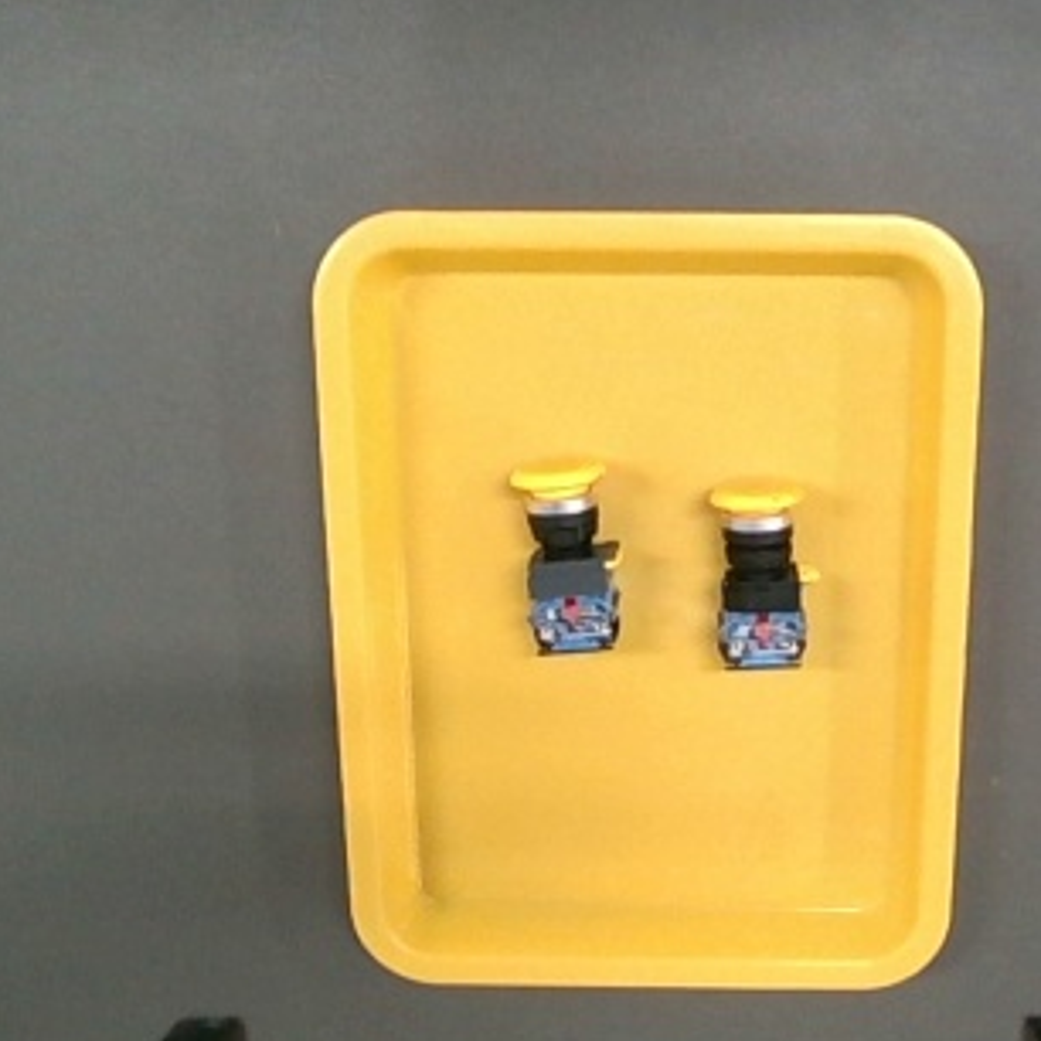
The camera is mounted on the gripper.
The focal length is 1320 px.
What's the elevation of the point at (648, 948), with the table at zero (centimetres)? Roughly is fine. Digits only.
2
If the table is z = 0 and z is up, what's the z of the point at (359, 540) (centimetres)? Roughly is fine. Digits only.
3
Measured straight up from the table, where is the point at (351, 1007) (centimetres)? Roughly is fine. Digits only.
0
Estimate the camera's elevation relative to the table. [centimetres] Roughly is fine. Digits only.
56
